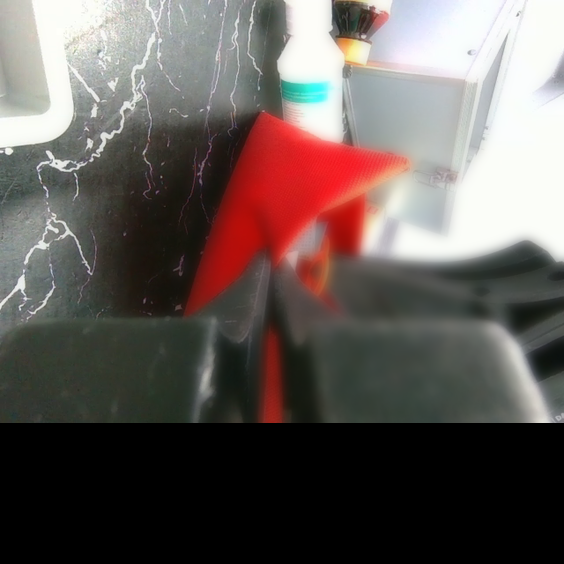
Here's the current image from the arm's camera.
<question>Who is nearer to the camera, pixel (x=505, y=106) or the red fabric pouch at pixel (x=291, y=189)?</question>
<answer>the red fabric pouch at pixel (x=291, y=189)</answer>
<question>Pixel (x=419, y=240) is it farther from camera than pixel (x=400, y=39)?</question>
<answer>yes</answer>
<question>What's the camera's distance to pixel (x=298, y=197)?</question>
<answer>approx. 13.3 cm</answer>
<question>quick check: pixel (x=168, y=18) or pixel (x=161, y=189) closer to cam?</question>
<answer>pixel (x=168, y=18)</answer>
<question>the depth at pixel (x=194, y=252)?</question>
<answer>approx. 24.2 cm</answer>
